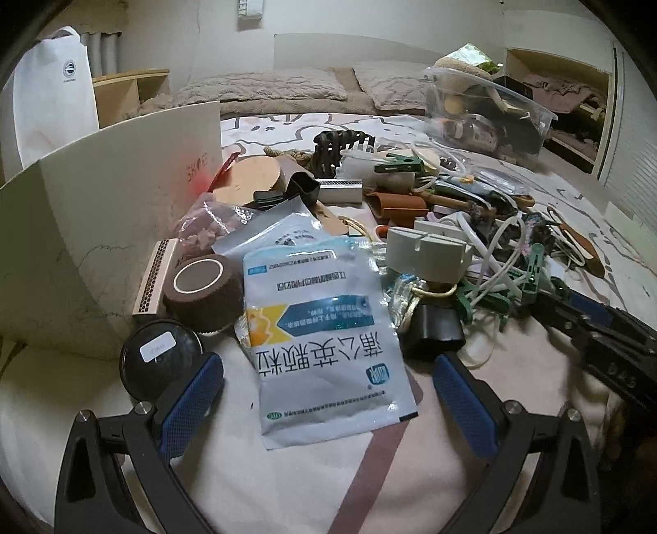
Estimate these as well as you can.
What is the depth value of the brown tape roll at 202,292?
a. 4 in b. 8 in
a.
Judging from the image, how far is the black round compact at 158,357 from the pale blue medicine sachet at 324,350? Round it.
3 in
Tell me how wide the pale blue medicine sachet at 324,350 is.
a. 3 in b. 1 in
a.
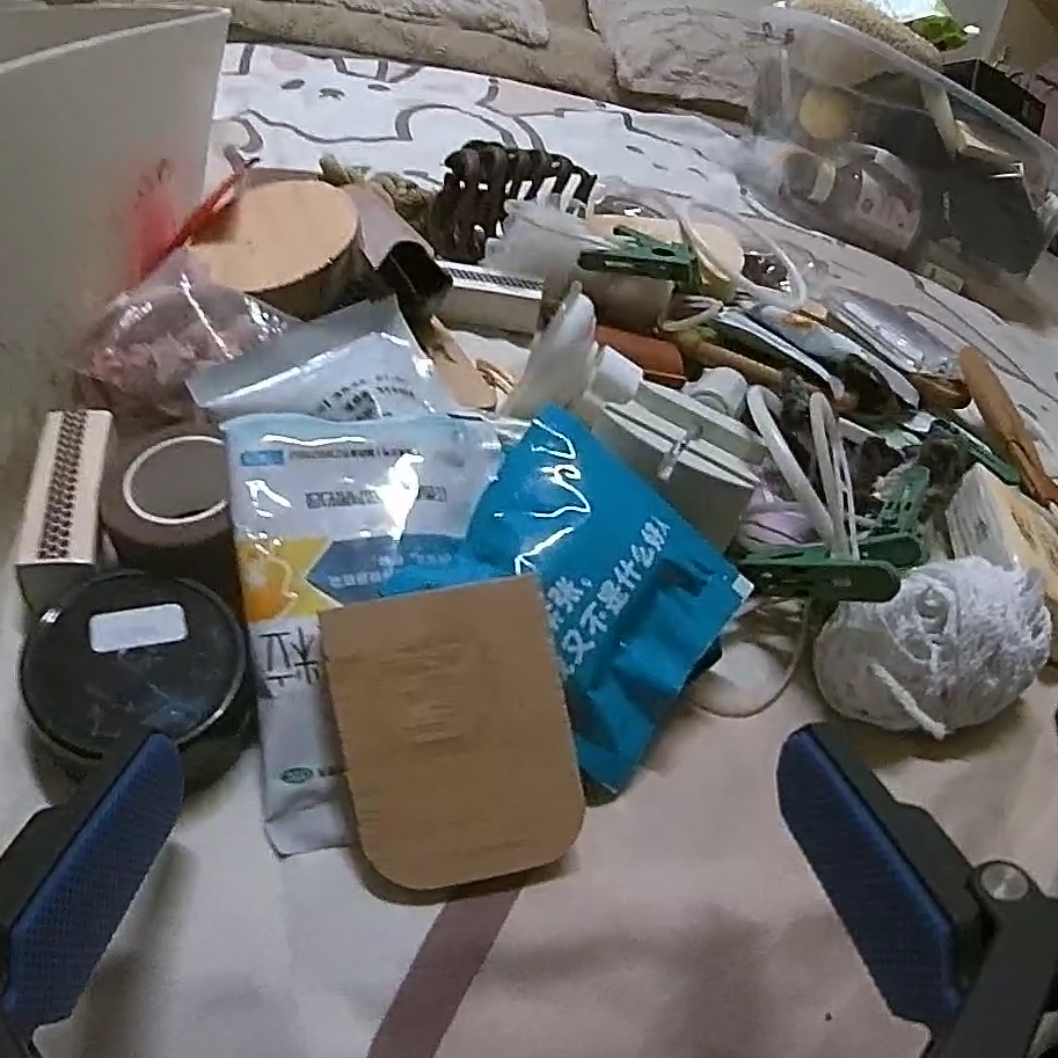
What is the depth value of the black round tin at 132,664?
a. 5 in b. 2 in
a.
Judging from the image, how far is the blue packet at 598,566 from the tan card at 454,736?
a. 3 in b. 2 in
b.
